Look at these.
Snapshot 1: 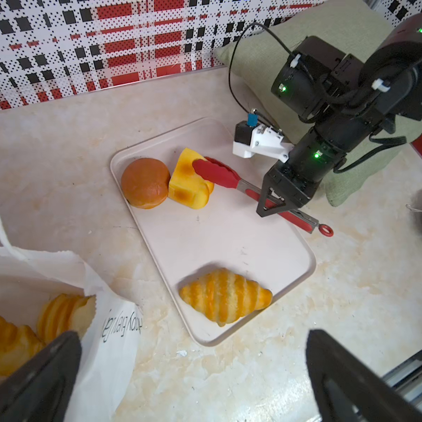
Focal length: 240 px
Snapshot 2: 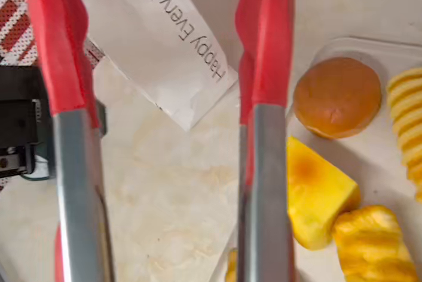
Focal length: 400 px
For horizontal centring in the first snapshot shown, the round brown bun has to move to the right.
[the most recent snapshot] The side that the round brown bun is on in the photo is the right.
